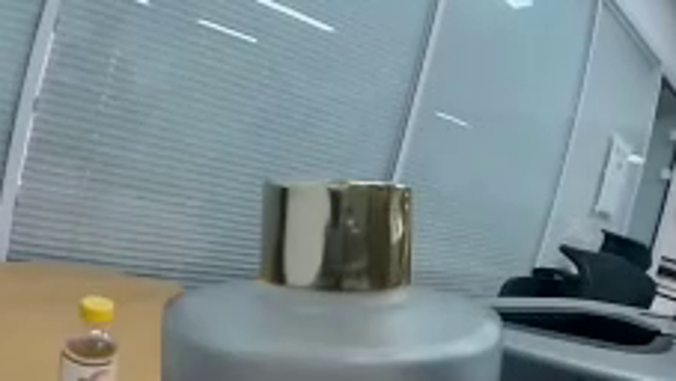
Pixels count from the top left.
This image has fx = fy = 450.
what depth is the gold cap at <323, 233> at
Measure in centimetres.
7.1 centimetres from the camera.
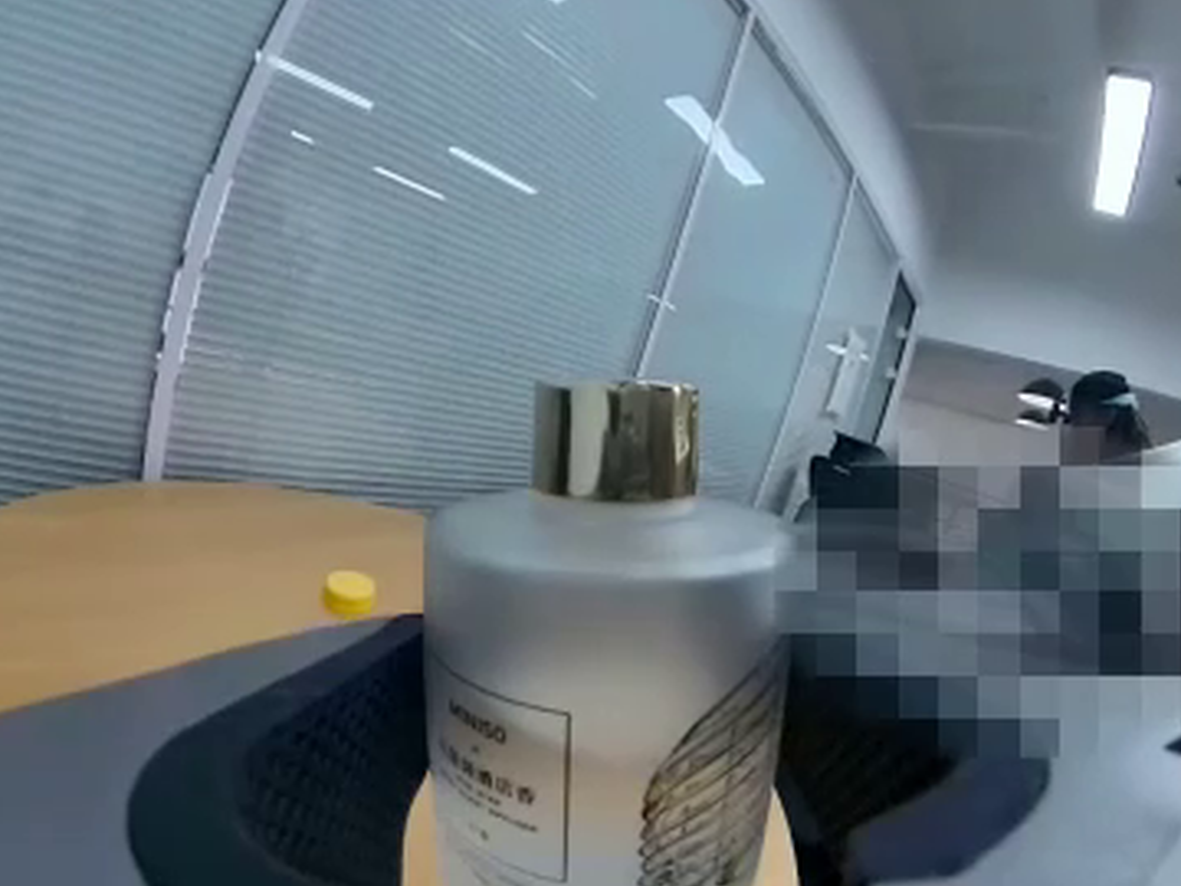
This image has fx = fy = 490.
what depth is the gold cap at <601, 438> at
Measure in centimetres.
7.2 centimetres from the camera.
